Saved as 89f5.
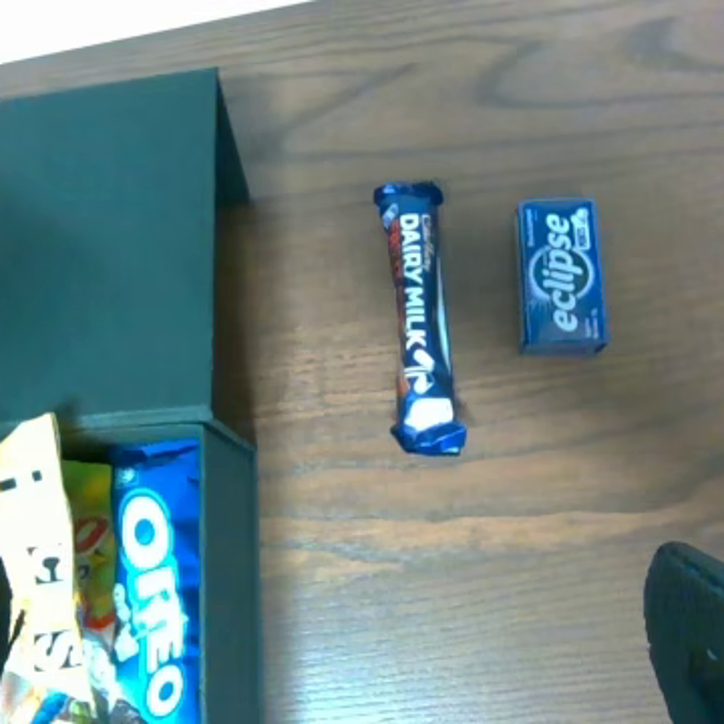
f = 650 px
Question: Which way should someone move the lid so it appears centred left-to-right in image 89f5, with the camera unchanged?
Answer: Right.

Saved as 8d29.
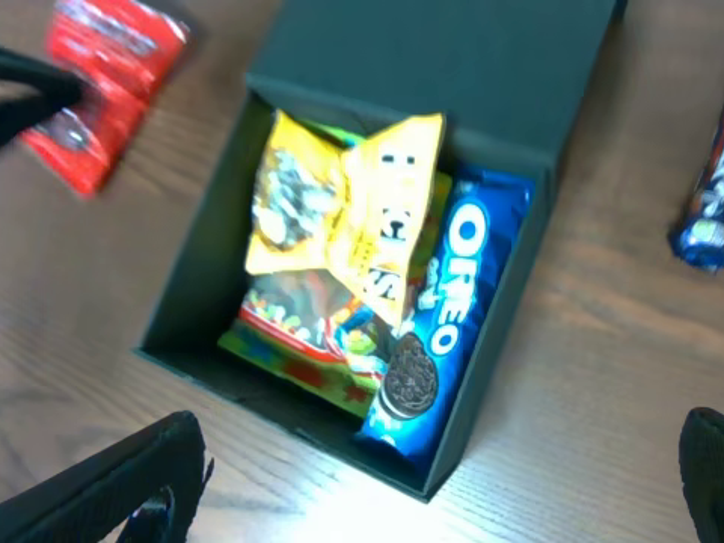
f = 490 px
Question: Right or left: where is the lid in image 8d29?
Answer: Right.

